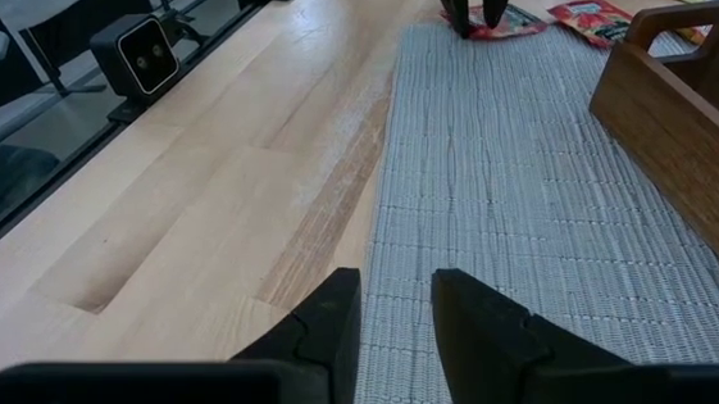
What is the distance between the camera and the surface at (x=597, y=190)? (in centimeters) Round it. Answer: 23 cm
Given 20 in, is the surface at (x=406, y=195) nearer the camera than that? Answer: yep
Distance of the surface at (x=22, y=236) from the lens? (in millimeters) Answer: 233 mm
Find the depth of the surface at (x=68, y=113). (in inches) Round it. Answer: 64 in
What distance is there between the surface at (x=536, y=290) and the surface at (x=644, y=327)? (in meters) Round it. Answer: 0.04 m
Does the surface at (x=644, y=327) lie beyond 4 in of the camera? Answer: yep
